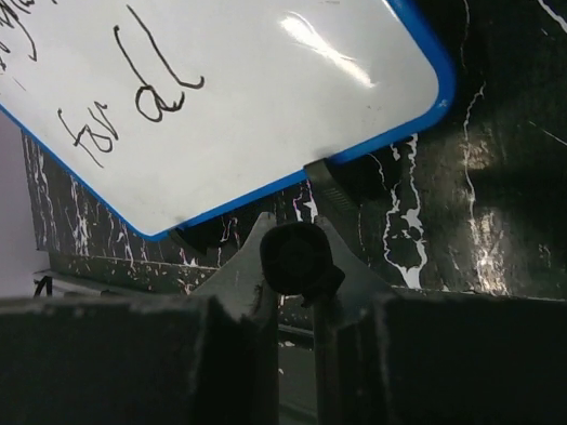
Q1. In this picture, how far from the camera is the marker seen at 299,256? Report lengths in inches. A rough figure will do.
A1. Close to 4in.

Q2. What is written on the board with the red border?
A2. The border is blue, not red; part of the writing looks like "for al".

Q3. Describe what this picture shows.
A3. A gripper holds a dark, round-ended object in front of a whiteboard with handwriting on it, which rests on a black surface with white veins.

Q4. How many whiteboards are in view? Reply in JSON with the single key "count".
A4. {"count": 1}

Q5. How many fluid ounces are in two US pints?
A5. Two US pints contain 32 US fluid ounces.

